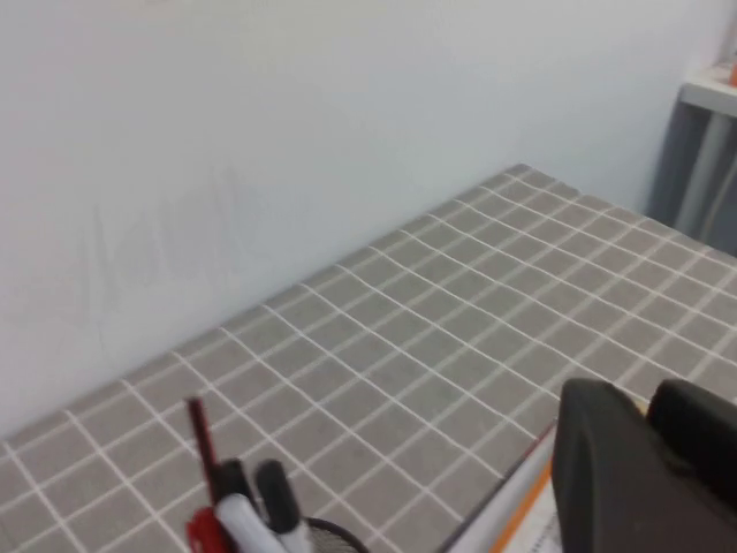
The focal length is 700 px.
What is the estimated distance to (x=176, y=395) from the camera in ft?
1.86

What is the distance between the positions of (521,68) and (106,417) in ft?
1.90

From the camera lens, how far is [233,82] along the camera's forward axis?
537mm

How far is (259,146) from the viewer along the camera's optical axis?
584 millimetres

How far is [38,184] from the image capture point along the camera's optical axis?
467 millimetres

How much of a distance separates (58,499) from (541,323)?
424mm

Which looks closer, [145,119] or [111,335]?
[145,119]

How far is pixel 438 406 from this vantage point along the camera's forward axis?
561 millimetres

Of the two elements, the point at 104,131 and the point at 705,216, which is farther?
the point at 705,216

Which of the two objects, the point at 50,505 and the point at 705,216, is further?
the point at 705,216

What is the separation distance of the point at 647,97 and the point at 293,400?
2.670ft

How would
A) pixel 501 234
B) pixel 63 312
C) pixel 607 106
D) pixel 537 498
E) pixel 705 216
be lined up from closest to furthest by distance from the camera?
pixel 537 498 → pixel 63 312 → pixel 501 234 → pixel 607 106 → pixel 705 216

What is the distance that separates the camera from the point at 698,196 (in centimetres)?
125.9

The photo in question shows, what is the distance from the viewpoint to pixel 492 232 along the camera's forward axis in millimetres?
770

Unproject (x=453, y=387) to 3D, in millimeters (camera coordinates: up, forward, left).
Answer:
(-85, 578, -76)

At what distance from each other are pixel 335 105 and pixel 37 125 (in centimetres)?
26.1

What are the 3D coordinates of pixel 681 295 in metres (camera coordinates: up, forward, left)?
(-0.010, 0.679, -0.309)

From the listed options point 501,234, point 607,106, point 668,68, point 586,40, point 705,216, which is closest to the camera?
point 501,234

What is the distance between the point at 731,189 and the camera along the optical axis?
49.42 inches

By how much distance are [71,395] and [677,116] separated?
107.0cm

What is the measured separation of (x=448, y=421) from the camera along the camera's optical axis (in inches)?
21.55

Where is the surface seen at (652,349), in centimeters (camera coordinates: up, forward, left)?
(-5.6, 61.7, -25.5)

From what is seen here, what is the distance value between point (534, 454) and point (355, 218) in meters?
0.31
